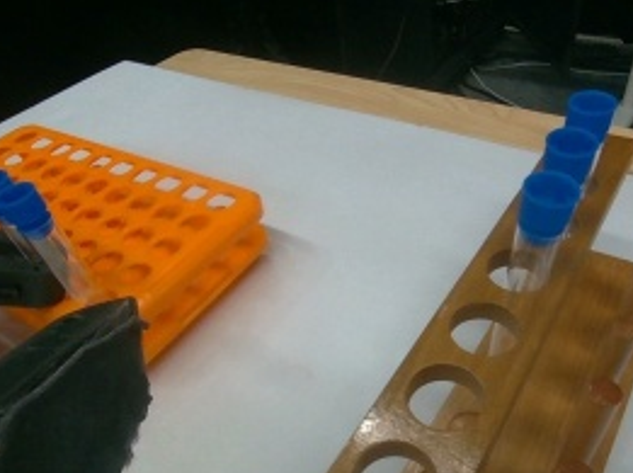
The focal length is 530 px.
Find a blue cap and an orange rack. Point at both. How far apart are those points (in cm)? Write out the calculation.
Blue cap: at (549, 202), depth ~ 15.8 cm
Orange rack: at (163, 229), depth ~ 29.2 cm
Difference in the image plane ~ 16.2 cm
Depth difference = 29.2 - 15.8 = 13.4 cm
Straight-line distance = sqrt(difference in the image plane**2 + depth difference**2) = sqrt(16.2**2 + 13.4**2) = 21.0 cm
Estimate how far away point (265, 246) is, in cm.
32.7
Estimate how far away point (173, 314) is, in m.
0.281
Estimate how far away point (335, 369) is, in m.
0.271
